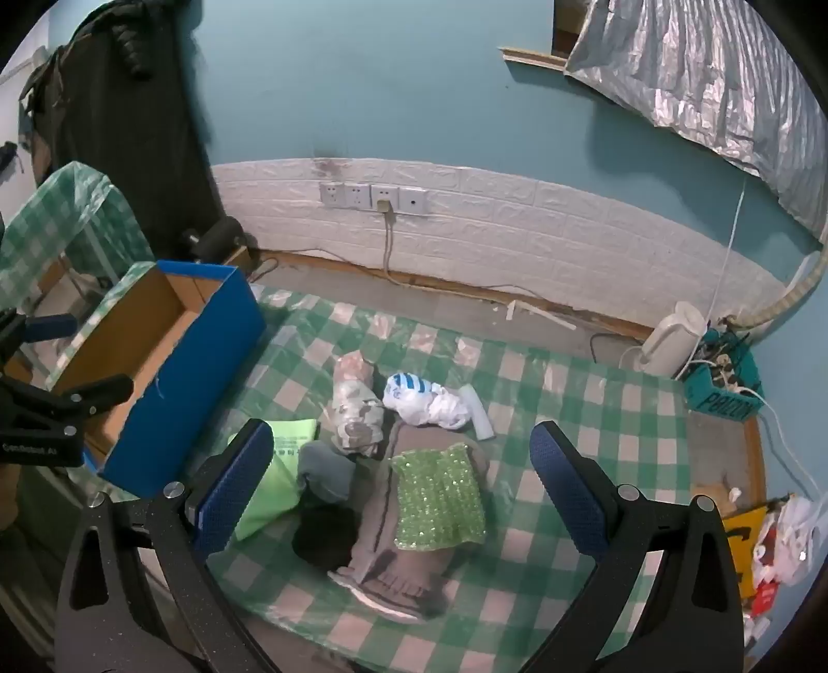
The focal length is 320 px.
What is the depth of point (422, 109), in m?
0.627
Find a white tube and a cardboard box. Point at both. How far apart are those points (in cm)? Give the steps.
White tube: pixel (467, 393), depth ≈ 35.4 cm
Cardboard box: pixel (188, 333), depth ≈ 29.4 cm
Gap across the image ≈ 31.5 cm
Depth gap = 35.4 - 29.4 = 6.0 cm
Total distance = √(gap across the image² + depth gap²) = √(31.5² + 6.0²) = 32.1 cm
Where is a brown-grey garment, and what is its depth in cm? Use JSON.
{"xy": [401, 580], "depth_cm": 19.8}
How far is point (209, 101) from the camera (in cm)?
70.8
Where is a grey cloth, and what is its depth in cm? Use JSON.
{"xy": [326, 470], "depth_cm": 27.4}
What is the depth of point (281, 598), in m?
0.209
